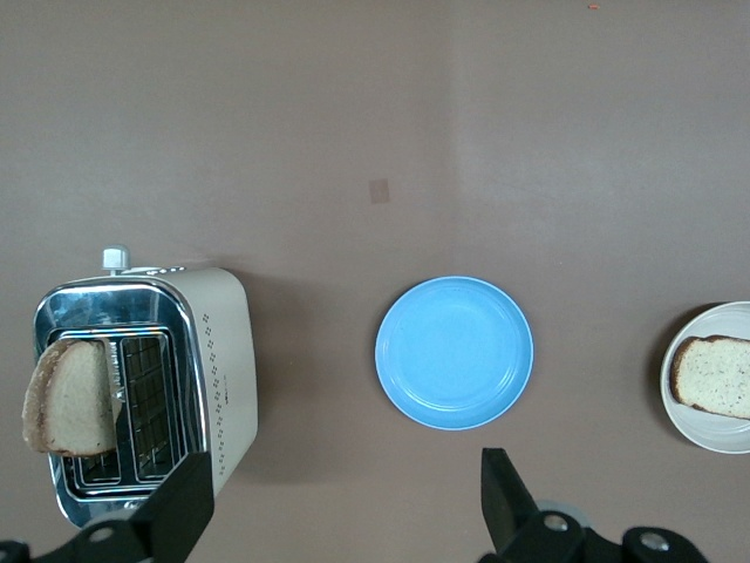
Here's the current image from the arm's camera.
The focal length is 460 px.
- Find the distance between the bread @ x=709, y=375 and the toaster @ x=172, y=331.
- Around 63.6 centimeters.
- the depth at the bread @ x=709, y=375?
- Somewhere near 57.5 centimeters.
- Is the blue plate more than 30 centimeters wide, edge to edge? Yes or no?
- no
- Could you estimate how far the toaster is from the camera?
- Close to 41.2 centimeters.
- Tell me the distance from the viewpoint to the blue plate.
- 58.6 centimeters from the camera.
